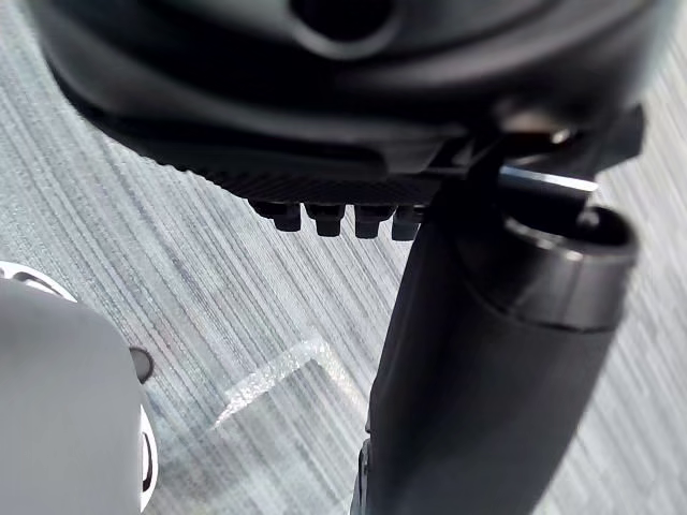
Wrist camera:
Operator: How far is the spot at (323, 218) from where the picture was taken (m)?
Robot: 0.126 meters.
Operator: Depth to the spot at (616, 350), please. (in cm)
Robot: 92.9 centimeters.
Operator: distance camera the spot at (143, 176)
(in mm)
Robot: 529 millimeters.
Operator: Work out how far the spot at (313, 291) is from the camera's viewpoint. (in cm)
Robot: 61.1 centimeters.
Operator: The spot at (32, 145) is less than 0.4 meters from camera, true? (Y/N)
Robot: N.
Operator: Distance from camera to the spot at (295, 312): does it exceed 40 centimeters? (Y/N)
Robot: Y.
